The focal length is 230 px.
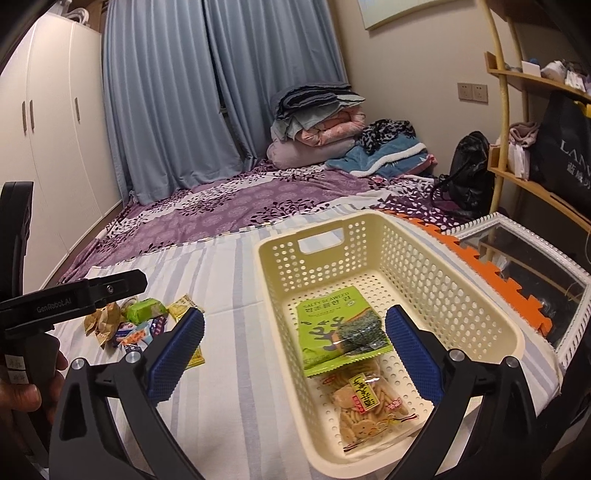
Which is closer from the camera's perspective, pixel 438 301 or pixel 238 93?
pixel 438 301

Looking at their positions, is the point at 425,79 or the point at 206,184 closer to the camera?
the point at 425,79

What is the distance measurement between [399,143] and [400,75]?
1.501ft

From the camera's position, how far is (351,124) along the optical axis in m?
1.247

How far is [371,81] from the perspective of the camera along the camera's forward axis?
4.074ft

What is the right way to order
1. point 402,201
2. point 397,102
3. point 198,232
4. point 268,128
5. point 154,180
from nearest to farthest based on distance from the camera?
point 402,201 < point 198,232 < point 397,102 < point 154,180 < point 268,128

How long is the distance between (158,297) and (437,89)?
4.577ft

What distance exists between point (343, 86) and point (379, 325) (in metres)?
1.418

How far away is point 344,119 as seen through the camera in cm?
126.0

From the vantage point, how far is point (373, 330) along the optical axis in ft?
0.619

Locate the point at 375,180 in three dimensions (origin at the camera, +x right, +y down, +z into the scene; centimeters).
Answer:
(40.0, -30.9, 104.4)

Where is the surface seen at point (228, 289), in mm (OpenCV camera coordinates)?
(-121, 85, 400)

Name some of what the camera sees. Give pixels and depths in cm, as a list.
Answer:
- seaweed pack [340,325]: 21.8 cm
- basket [461,295]: 18.0 cm

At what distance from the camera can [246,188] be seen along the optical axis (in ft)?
4.010

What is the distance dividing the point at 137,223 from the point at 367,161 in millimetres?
1370

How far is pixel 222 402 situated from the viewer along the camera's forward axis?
8.35 inches

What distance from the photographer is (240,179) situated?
1.401m

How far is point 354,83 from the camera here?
4.640 feet
